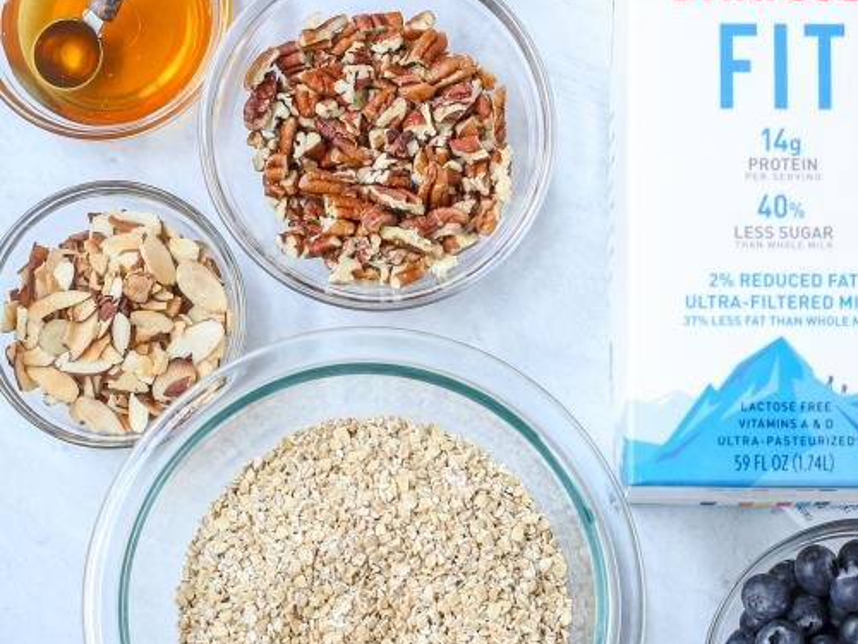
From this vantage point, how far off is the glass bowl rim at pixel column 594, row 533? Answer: 76.3 centimetres
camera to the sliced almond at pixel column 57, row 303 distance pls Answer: 77.5 centimetres
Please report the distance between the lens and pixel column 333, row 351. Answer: 77.1 centimetres
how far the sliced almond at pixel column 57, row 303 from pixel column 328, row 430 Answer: 10.6 centimetres
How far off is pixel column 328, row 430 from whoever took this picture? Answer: 76.6 centimetres
